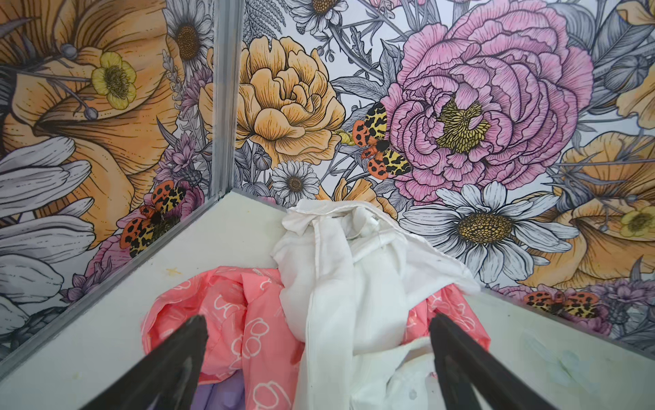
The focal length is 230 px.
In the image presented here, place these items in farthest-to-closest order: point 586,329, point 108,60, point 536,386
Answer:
point 586,329, point 536,386, point 108,60

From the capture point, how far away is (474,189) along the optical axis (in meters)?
0.487

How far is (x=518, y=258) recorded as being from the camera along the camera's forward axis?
1.733 feet

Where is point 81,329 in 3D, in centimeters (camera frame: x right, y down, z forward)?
(-30.1, 15.6, 29.0)

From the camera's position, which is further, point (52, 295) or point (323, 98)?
point (323, 98)

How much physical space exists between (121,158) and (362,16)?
45.6cm

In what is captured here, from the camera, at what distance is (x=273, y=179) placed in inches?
23.88

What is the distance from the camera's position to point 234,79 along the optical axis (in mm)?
499

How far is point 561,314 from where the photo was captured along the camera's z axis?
0.564 meters

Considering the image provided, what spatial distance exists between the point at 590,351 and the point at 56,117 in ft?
3.180

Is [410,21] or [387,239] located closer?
[387,239]

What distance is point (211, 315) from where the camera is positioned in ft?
0.884

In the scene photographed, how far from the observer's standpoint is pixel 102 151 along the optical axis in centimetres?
31.7

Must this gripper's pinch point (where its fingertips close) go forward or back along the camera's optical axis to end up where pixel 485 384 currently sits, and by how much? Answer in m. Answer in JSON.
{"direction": "back", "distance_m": 0.027}

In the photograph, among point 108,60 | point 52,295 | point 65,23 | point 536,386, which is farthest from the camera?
point 536,386

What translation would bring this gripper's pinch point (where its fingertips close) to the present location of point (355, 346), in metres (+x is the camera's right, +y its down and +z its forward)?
(0.039, 0.099, 0.153)

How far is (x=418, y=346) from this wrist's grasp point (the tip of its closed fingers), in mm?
227

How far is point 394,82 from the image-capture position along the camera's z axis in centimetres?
44.2

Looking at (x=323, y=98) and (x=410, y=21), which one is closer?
(x=410, y=21)

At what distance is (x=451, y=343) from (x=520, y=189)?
0.530 m

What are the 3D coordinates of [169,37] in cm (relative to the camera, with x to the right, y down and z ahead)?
(-23.4, -23.2, 35.8)

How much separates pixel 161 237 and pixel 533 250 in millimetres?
813

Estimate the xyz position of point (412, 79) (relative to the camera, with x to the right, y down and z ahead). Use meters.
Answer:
(0.176, -0.208, 0.433)

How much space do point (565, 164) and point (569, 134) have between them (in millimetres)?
54

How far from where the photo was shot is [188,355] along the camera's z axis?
0.264ft

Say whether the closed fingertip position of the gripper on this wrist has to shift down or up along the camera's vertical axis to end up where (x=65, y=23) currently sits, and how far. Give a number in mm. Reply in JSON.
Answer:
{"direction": "up", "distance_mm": 222}

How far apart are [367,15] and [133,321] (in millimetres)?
579
